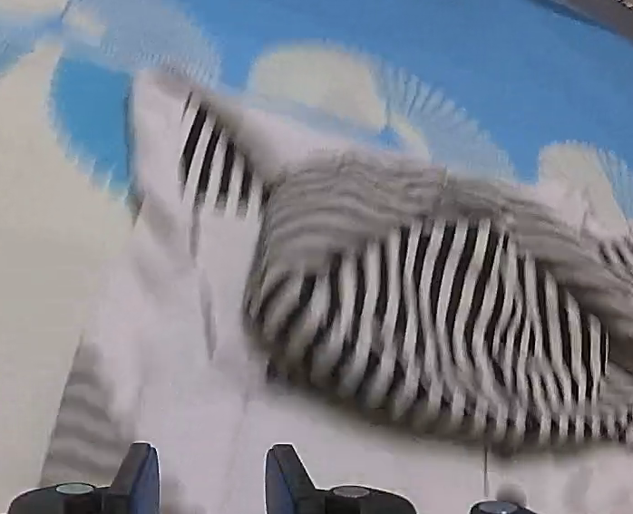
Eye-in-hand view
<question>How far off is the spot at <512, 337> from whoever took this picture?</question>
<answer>Around 41.8 centimeters</answer>
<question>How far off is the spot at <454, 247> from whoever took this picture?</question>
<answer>Around 43.5 centimeters</answer>
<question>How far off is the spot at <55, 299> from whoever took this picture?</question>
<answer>Around 34.0 centimeters</answer>
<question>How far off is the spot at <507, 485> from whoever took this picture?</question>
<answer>Around 37.2 centimeters</answer>
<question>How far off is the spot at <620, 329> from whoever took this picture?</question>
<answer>Around 45.9 centimeters</answer>
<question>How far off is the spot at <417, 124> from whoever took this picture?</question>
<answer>Around 61.7 centimeters</answer>
